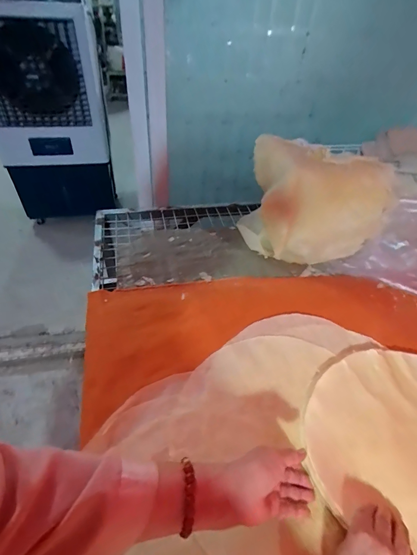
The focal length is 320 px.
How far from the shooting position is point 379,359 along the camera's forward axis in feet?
1.99

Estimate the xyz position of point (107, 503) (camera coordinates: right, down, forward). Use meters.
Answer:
(-0.096, 0.215, 0.304)

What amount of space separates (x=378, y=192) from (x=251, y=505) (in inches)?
31.22

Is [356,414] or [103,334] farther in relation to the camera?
[103,334]

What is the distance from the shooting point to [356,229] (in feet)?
2.71

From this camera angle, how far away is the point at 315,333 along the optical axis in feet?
2.17

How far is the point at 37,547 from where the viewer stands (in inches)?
10.70

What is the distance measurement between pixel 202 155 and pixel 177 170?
10.2cm

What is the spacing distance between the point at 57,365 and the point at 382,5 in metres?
1.80

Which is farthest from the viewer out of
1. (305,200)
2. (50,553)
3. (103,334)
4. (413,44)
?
(413,44)

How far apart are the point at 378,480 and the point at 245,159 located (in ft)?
3.37

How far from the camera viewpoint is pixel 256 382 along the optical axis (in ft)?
1.89

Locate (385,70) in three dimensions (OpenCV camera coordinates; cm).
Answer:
(58.2, -67.9, 105.2)

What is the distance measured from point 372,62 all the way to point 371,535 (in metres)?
1.24

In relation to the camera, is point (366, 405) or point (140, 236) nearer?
point (366, 405)

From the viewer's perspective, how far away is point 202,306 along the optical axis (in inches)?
27.89

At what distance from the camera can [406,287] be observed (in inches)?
29.17

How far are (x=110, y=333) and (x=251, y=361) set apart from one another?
288 mm

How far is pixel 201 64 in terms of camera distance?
912 mm

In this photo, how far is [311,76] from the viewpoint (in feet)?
3.32

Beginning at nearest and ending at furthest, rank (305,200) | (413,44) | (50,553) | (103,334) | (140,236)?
(50,553)
(103,334)
(305,200)
(140,236)
(413,44)

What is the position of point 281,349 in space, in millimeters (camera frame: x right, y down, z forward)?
(144, 141, 630)

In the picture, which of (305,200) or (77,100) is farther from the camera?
(77,100)
